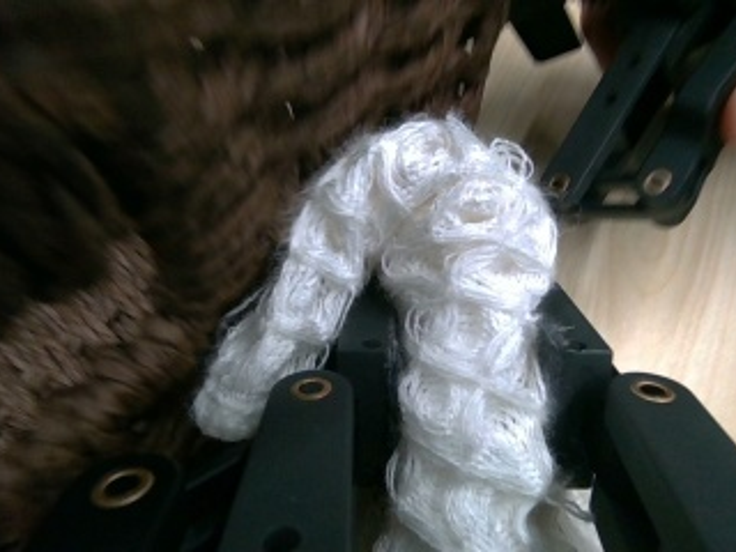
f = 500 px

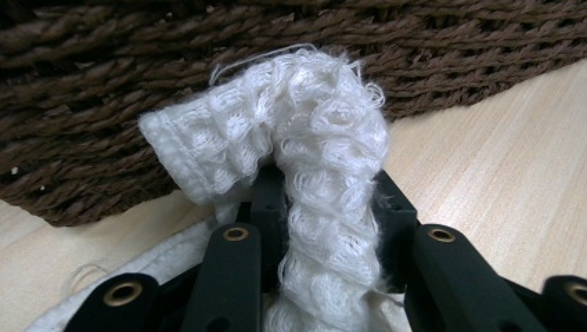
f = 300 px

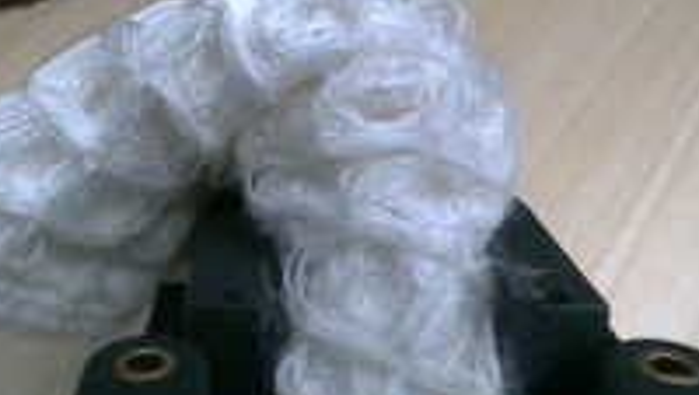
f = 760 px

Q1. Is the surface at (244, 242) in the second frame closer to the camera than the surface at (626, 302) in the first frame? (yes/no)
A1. yes

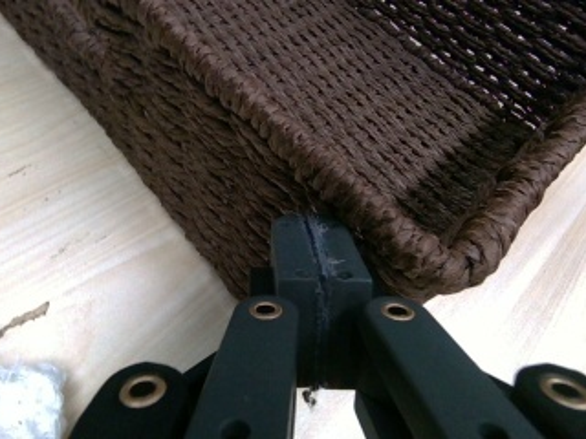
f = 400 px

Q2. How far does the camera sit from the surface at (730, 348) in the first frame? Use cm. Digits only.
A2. 15

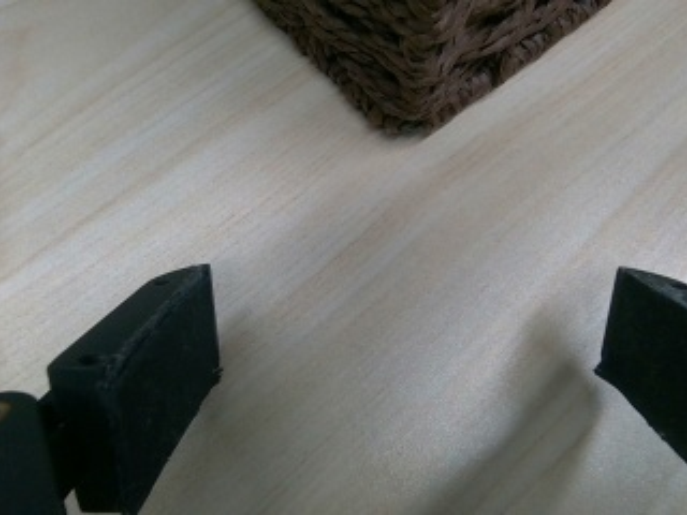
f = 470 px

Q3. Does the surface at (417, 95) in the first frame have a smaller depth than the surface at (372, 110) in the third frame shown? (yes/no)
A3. no

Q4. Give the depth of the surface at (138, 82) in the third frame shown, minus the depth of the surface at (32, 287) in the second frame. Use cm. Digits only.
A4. -2

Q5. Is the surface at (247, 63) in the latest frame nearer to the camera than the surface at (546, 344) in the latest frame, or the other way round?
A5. surface at (546, 344) in the latest frame

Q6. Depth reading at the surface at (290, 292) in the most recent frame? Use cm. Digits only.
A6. 11

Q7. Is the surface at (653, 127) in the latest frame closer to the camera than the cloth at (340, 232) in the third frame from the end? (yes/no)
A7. no

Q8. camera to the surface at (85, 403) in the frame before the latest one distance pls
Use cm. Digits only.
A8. 16

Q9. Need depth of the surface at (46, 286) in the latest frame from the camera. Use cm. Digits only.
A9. 11

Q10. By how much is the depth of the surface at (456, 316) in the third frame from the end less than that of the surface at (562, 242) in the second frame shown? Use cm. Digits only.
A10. 5

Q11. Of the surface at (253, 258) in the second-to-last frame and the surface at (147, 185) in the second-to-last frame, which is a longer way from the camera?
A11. surface at (147, 185) in the second-to-last frame

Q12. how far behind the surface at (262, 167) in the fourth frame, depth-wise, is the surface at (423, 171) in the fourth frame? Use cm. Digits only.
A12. 14

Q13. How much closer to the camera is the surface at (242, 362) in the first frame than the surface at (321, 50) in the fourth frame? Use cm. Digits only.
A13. 23

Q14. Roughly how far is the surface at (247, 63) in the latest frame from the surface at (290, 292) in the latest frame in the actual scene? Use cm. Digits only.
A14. 7

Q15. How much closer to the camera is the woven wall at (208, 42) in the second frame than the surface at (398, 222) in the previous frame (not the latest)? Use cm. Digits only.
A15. 2

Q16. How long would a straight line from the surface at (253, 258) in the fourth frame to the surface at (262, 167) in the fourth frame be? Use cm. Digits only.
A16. 6

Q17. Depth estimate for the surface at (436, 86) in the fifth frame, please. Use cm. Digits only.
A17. 11

